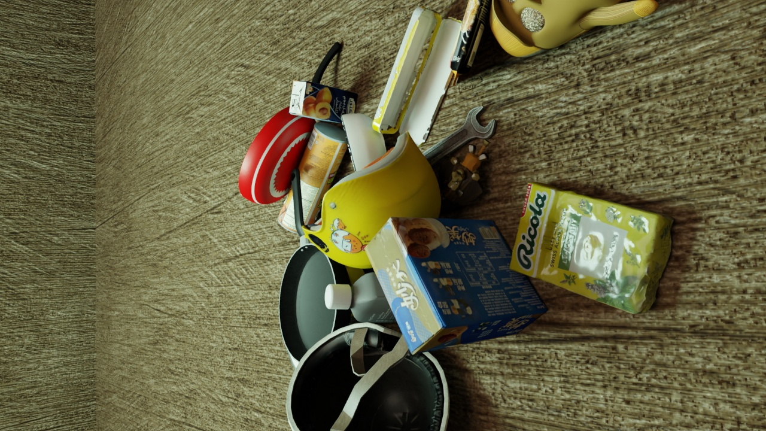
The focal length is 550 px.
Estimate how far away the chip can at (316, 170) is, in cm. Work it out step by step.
Opposite edges: (335, 124), (291, 231)
True size parallel to the image plane ≈ 22.8 cm
Apparent size = √((335 − 291)² + (231 − 124)²) = 116 px
Depth = focal length × true size ÷ apparent size = 550 × 22.8 ÷ 116 = 108.1 cm
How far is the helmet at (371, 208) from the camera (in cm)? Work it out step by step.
Opposite edges: (319, 249), (430, 165)
True size parallel to the image plane ≈ 21.1 cm
Apparent size = √((430 − 319)² + (249 − 165)²) = 139 px
Depth = focal length × true size ÷ apparent size = 550 × 21.1 ÷ 139 = 83.5 cm
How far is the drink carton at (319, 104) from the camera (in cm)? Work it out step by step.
Opposite edges: (290, 96), (355, 110)
True size parallel to the image plane ≈ 12.1 cm
Apparent size = √((355 − 290)² + (110 − 96)²) = 66 px
Depth = focal length × true size ÷ apparent size = 550 × 12.1 ÷ 66 = 100.8 cm
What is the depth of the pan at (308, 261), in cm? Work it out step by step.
Opposite edges: (295, 168), (301, 358)
True size parallel to the image plane ≈ 33.8 cm
Apparent size = √((301 − 295)² + (358 − 168)²) = 190 px
Depth = focal length × true size ÷ apparent size = 550 × 33.8 ÷ 190 = 97.8 cm
